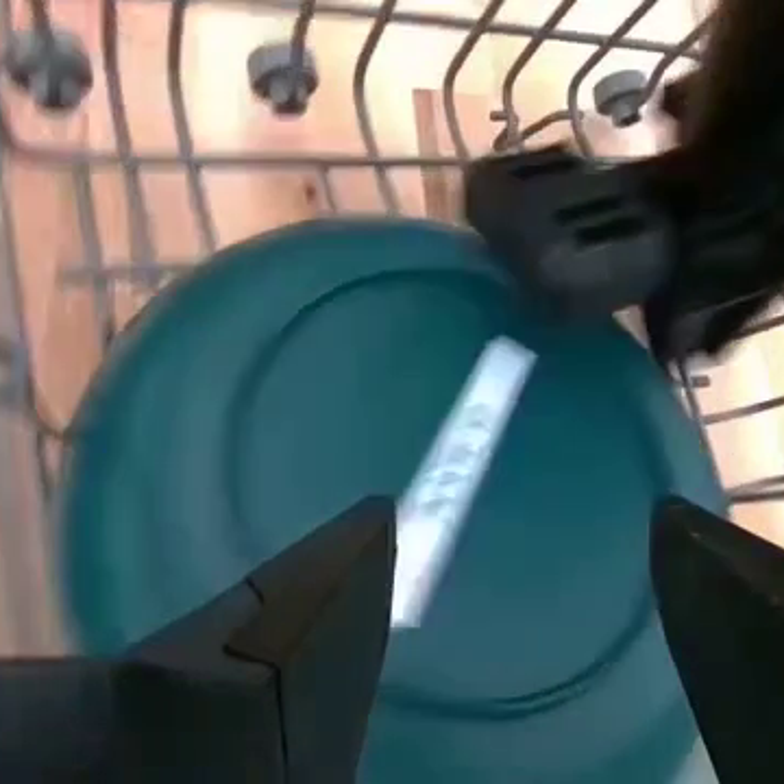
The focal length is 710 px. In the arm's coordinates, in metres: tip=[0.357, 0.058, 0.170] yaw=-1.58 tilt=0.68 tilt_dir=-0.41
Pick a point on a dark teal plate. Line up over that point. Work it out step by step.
Dark teal plate: pixel (349, 467)
Spot straight below the gripper: (349, 552)
Gap right in the picture ≈ -0.015 m
Gap up in the picture ≈ 0.019 m
Picture right, in the arm's axes = (cos(yaw), sin(yaw)) = (cos(-1.58), sin(-1.58)) = (-0.009, -1.000)
Picture up, in the arm's axes = (-sin(yaw), cos(yaw)) = (1.000, -0.009)
Move = gap right × picture right + gap up × picture up = -0.015 × (-0.009, -1.000) + 0.019 × (1.000, -0.009) = (0.019, 0.015) m
Target = tip + move = (0.357, 0.058) + (0.019, 0.015) = (0.376, 0.073) m
Length of the move = √(0.019² + 0.015²) = 0.024 m
Already lined up (within 0.02 m)? 0.024 ≥ 0.02, so no
